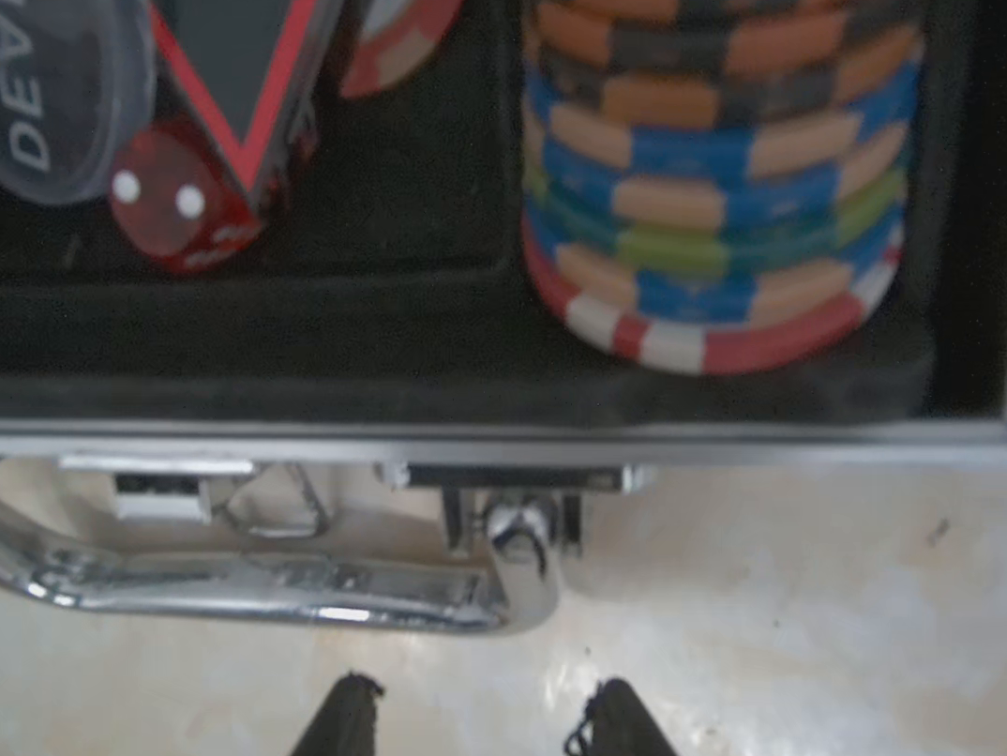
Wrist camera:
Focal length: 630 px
Input: Planning a pinch grasp on the red die: how wide is it? (Unit: centimetres) Answer in JSON.
Output: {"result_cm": 1.7}
